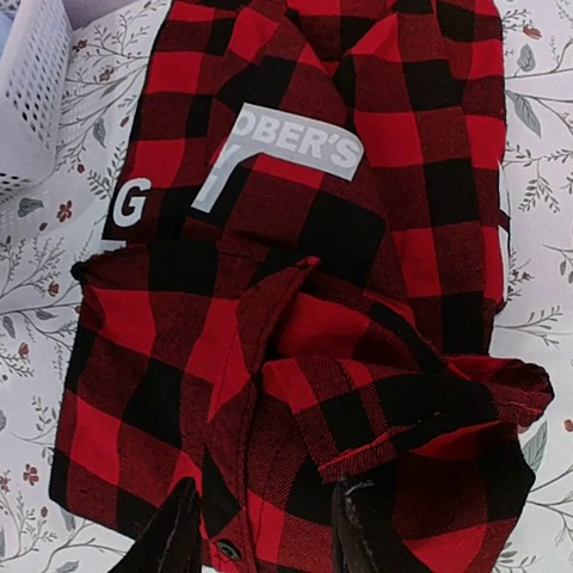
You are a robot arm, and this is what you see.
Given that the basket seen at 7,154 won't move, must the flannel seen at 285,322 go left or right to reach it?
=> Left.
How does the flannel seen at 285,322 compare with the basket seen at 7,154 in distance from the camera? Answer farther or closer.
=> Closer.
The basket seen at 7,154 is the goal: which vertical direction on screen gets the flannel seen at 285,322 there?
=> Up.
